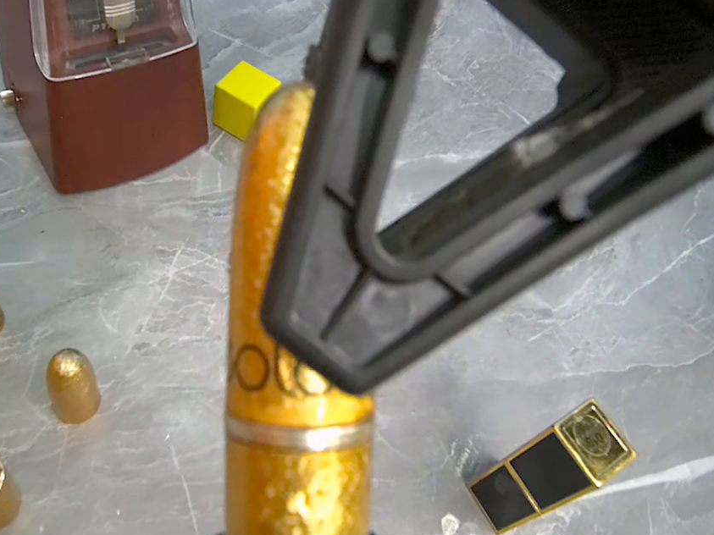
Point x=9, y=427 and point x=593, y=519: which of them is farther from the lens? point x=593, y=519
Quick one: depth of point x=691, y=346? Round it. around 36cm
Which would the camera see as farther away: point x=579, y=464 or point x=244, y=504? point x=579, y=464
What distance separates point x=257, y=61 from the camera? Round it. around 39cm
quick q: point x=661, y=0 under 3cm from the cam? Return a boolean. false
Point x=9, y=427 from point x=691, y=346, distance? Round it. around 36cm
